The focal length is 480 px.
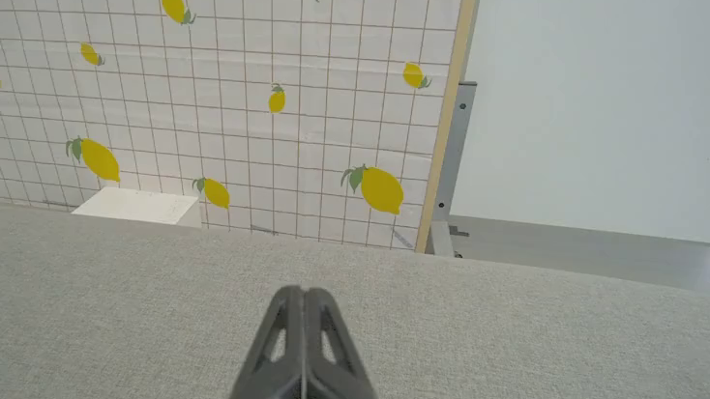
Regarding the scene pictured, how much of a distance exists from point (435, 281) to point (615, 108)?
2.591 feet

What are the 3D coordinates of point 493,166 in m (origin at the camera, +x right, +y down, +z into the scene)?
(0.293, -0.066, 1.084)

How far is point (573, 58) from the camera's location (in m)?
0.980

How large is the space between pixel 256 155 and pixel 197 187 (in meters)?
0.156

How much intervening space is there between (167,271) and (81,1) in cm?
71.6

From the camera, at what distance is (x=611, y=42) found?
3.155 ft

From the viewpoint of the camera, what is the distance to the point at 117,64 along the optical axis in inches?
34.68

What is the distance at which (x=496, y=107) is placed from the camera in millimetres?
1031

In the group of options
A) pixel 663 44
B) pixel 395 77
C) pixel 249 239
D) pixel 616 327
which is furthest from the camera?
pixel 663 44

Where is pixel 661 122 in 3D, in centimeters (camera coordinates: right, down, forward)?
(58.2, -14.3, 101.3)

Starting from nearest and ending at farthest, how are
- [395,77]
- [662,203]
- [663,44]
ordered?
1. [395,77]
2. [663,44]
3. [662,203]

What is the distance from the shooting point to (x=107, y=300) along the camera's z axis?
0.322 metres

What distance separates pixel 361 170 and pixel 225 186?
11.06 inches

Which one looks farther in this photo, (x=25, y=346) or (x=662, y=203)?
(x=662, y=203)

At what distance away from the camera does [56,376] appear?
25.3 centimetres

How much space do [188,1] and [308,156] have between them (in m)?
0.338

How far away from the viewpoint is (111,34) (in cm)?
85.7

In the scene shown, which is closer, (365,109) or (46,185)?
(365,109)

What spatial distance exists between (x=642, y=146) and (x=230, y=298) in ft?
3.188

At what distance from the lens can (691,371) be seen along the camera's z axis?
0.331 m

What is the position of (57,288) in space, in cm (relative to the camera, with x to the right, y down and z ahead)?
(-22.5, 6.6, 32.9)

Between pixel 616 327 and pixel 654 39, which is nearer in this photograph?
pixel 616 327

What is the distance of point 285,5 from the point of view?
2.675 ft
